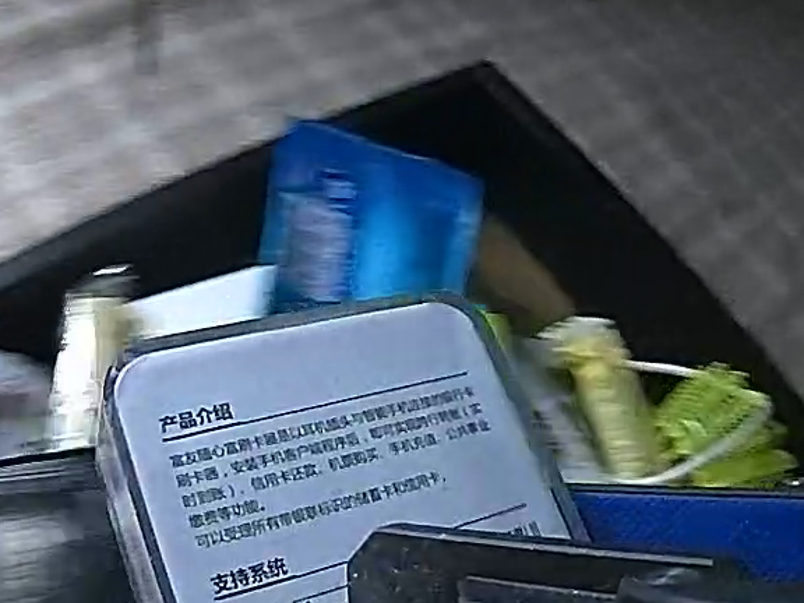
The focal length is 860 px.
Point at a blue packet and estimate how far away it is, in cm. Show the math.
Pixel: (362, 221)
Opposite edges: (266, 213), (477, 240)
Span in pixels = √((477 − 266)² + (240 − 213)²) = 213 px
True span ≈ 6.5 cm
Distance = focal length × true span / span in pixels = 860 × 6.5 / 213 = 26.2 cm
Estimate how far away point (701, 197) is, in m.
0.39
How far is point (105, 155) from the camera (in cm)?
29.5
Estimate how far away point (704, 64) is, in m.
0.46
